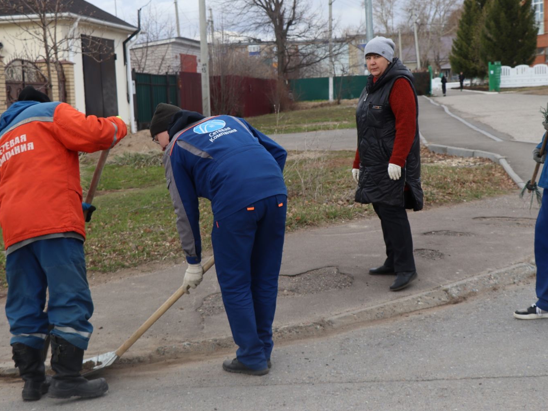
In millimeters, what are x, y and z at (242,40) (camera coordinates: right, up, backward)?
(-2053, 10870, -43328)

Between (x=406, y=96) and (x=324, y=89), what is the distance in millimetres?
47744

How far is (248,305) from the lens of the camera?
12.3ft

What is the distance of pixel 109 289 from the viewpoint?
5.70 m

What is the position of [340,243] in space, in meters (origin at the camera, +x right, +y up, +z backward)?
(0.68, -0.39, -6.79)

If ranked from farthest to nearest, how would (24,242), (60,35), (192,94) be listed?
(192,94)
(60,35)
(24,242)

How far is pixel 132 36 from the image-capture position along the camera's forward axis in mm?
23282

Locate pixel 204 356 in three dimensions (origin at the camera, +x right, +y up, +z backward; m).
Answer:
(-0.46, -0.99, -4.36)

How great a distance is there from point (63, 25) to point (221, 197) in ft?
58.3

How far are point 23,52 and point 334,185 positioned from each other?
556 inches

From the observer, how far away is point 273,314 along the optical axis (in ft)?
12.9

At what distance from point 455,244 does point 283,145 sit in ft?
38.6

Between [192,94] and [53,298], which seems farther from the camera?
[192,94]

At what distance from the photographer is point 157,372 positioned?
4.11 meters

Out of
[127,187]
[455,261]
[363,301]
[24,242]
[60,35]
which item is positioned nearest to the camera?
[24,242]

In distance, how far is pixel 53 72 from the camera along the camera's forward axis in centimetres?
1812

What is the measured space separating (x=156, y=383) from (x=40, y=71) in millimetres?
13358

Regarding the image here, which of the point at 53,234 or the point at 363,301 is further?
the point at 363,301

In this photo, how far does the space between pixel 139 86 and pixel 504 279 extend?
2045 cm

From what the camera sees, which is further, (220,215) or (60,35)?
(60,35)

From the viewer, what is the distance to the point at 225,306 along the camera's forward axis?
12.2 ft

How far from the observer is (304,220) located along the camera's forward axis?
7.77 m

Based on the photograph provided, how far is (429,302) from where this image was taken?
505cm
